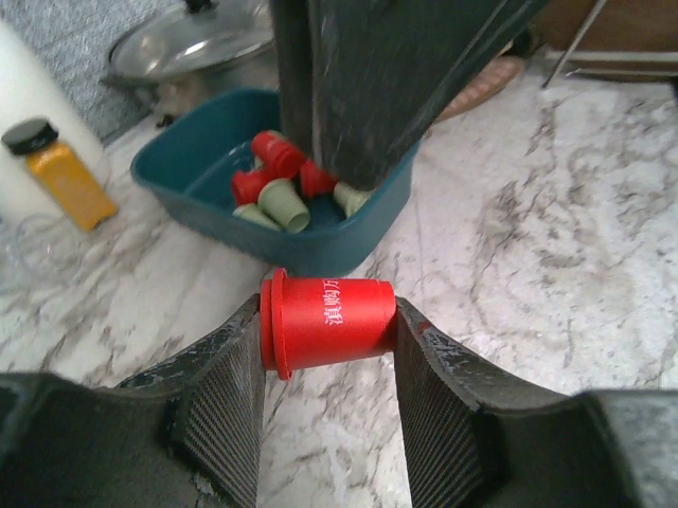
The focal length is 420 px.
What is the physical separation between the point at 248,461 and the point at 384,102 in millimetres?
90

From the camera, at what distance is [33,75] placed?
0.40 m

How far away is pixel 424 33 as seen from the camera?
82 millimetres

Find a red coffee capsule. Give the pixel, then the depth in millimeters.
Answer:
(326, 323), 127 millimeters

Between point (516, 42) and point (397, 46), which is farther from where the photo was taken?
point (516, 42)

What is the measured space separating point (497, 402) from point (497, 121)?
0.43 metres

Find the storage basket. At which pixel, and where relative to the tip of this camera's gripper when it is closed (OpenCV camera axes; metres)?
[318, 243], offset (-0.007, -0.026, 0.130)

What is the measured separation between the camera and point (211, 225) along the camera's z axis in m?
0.34

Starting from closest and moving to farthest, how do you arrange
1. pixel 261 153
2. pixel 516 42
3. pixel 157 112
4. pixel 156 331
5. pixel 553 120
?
pixel 156 331
pixel 261 153
pixel 553 120
pixel 516 42
pixel 157 112

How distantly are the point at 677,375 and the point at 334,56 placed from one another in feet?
0.90

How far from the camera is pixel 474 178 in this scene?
0.38 metres

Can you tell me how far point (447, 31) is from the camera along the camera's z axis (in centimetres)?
8.3

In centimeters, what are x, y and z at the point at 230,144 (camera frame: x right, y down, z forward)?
(-12.0, -12.3, 45.8)

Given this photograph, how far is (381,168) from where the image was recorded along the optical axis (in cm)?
9.1

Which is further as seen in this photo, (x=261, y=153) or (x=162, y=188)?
(x=261, y=153)

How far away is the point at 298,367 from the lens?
0.13 m

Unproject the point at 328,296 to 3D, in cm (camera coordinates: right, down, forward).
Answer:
(-0.3, 1.3, 13.1)

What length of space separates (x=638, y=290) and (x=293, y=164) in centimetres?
28.4

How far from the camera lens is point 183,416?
61 millimetres
